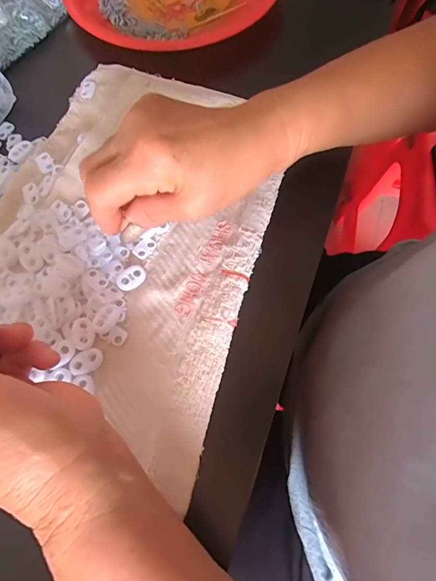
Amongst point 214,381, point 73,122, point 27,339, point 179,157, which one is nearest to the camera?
point 179,157

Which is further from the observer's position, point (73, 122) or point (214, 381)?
point (73, 122)

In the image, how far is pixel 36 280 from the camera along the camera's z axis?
0.938 feet

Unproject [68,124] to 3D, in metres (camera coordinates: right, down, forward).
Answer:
(-0.135, -0.151, 0.343)

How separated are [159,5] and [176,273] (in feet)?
1.014

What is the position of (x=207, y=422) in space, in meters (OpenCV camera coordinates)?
(-0.006, 0.086, 0.257)

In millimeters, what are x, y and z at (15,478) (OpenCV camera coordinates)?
(-84, 78, 169)

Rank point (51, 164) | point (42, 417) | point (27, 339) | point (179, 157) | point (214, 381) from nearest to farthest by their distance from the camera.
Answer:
point (42, 417) < point (179, 157) < point (27, 339) < point (214, 381) < point (51, 164)

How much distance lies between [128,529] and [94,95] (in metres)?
0.343

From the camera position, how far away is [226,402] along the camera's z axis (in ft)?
2.128

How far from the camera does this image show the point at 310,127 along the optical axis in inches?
9.00

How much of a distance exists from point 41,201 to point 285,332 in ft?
1.497

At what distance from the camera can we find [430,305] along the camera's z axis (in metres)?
0.231

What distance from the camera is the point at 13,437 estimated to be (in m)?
0.169

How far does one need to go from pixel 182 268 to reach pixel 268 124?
0.405 feet

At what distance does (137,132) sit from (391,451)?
22.6 centimetres

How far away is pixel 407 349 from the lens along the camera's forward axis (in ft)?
0.767

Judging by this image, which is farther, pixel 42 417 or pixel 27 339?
pixel 27 339

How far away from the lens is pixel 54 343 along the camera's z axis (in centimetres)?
27.3

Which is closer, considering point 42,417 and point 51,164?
point 42,417

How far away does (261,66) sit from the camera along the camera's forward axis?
0.508 m

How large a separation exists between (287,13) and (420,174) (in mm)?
331

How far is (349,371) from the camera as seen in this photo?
28.6 cm
